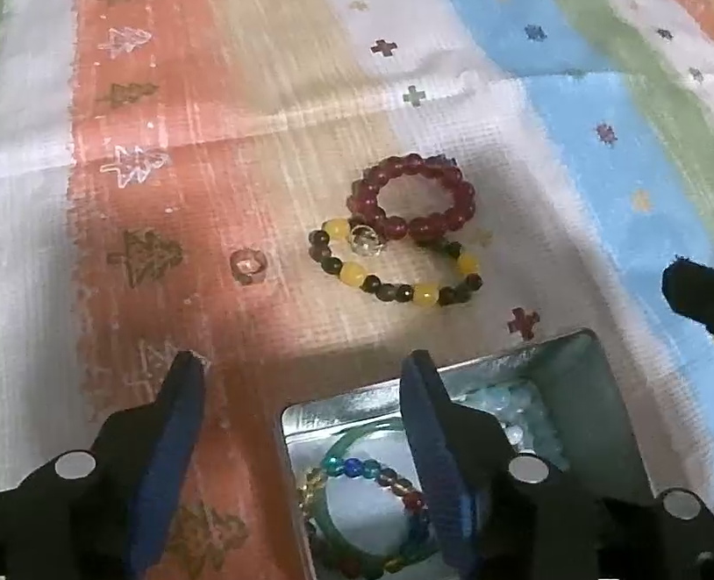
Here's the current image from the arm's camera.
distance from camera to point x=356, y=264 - 29.5 centimetres
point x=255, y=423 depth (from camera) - 24.7 centimetres
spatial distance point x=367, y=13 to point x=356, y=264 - 23.0 centimetres
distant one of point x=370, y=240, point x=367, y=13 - Point x=367, y=13
